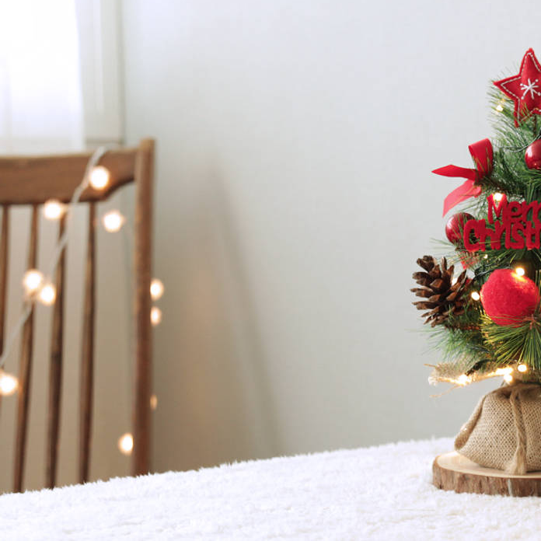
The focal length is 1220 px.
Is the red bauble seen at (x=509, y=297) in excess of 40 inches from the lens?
No
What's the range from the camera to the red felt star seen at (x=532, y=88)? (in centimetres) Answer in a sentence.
The distance between the lens and the red felt star seen at (x=532, y=88) is 84.2 centimetres.
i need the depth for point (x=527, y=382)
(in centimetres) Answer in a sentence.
Point (x=527, y=382) is at a depth of 86.2 centimetres.
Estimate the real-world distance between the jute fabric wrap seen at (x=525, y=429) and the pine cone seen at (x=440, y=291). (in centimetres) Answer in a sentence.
The estimated distance from the pine cone seen at (x=440, y=291) to the jute fabric wrap seen at (x=525, y=429) is 11.1 centimetres.
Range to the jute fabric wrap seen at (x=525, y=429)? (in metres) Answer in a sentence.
The jute fabric wrap seen at (x=525, y=429) is at a depth of 0.836 metres.
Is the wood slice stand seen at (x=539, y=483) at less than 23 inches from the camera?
No
